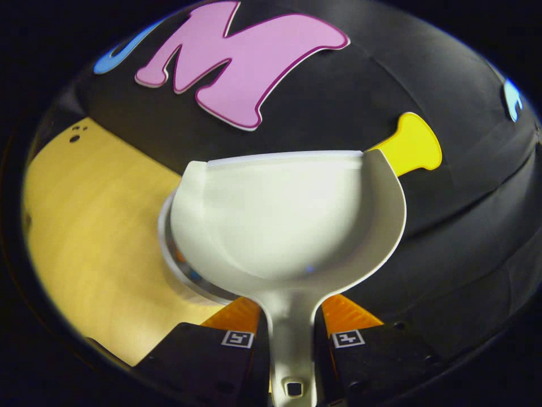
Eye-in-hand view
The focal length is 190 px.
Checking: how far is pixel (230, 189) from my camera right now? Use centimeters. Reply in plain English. Measured from the camera, pixel (230, 189) is 17.9 cm away.
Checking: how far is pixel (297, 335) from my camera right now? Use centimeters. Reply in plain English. Pixel (297, 335) appears at a camera distance of 7.6 cm.
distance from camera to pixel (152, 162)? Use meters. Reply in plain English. Seen from the camera, pixel (152, 162) lies at a depth of 0.264 m.
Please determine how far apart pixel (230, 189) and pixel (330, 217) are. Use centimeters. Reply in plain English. Straight-line distance, pixel (230, 189) to pixel (330, 217): 10.3 cm.
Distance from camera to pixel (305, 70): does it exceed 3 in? Yes
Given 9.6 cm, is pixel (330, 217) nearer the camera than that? No
